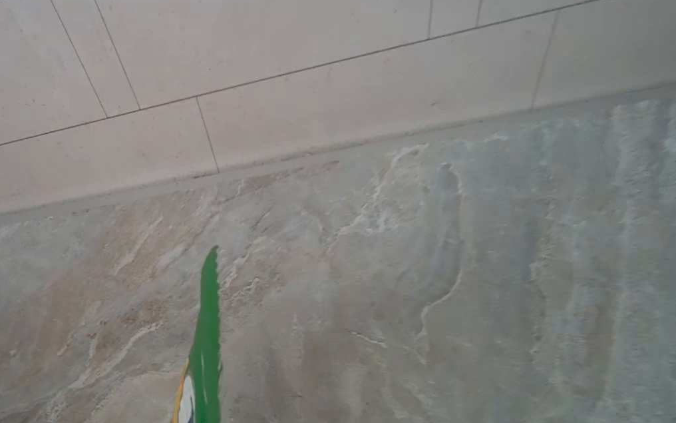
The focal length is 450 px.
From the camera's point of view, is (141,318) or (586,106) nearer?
(141,318)

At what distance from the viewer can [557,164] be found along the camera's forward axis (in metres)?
0.440

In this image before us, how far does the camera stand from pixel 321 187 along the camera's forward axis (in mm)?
446

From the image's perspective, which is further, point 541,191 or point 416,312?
point 541,191

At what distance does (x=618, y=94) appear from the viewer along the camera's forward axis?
507mm

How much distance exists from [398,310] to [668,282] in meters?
0.164

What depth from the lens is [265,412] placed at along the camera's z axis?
0.966ft

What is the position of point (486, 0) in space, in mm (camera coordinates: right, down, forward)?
(107, -151, 441)

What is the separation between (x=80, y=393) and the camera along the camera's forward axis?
310 millimetres

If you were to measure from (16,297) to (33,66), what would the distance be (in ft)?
0.694

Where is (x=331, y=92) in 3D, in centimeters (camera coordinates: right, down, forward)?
(-1.3, -10.2, 46.8)

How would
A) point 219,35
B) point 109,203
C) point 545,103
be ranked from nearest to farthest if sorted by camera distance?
point 219,35
point 109,203
point 545,103

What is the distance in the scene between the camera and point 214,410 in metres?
0.094

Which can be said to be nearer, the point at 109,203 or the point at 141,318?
the point at 141,318

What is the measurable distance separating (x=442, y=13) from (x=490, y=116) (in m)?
0.114

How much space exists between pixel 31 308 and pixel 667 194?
52.9cm

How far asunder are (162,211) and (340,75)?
8.27 inches

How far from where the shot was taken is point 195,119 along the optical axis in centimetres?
46.1

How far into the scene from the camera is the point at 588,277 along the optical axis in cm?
36.3

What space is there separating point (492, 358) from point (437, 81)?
0.836 ft

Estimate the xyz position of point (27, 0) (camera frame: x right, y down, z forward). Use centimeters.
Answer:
(-26.4, -17.1, 36.0)

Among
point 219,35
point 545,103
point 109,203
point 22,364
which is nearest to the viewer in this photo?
point 22,364

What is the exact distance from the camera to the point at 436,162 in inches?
17.87
